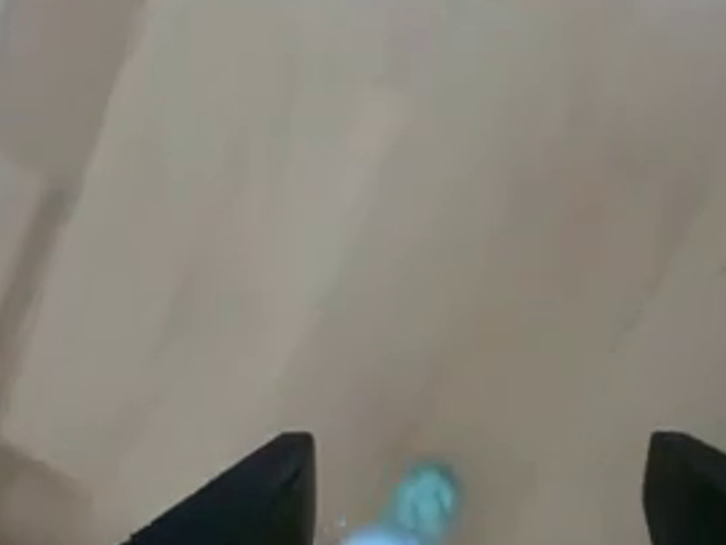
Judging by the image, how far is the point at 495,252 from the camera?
27.7cm

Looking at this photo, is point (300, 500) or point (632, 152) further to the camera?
point (632, 152)

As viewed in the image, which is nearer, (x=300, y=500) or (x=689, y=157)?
(x=300, y=500)

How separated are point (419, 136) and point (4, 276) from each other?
0.555 feet

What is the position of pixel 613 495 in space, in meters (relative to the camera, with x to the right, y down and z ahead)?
(0.082, 0.073, 0.278)

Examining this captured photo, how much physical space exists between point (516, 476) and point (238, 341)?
0.351ft

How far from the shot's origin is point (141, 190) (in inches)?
12.23

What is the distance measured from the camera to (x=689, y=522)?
88 mm

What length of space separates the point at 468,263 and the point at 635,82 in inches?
2.91

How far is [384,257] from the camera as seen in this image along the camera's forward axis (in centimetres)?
28.8

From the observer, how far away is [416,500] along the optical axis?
0.951 ft

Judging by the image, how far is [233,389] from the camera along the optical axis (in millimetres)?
314

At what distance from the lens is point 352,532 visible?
31.0 cm

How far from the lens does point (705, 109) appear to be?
25.2 cm

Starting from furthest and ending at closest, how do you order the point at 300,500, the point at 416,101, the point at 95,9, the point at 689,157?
the point at 95,9 > the point at 416,101 > the point at 689,157 > the point at 300,500

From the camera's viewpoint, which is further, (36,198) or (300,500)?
(36,198)

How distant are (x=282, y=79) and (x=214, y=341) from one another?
0.308ft

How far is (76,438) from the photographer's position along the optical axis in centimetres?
33.8

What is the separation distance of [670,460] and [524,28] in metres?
0.191

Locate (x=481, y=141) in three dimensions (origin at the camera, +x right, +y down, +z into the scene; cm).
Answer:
(3.7, -4.0, 27.3)

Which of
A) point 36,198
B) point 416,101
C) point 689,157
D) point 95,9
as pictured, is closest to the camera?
point 689,157

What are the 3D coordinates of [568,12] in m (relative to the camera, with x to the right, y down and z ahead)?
(0.060, -0.076, 0.259)

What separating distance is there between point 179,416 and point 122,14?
0.464 feet
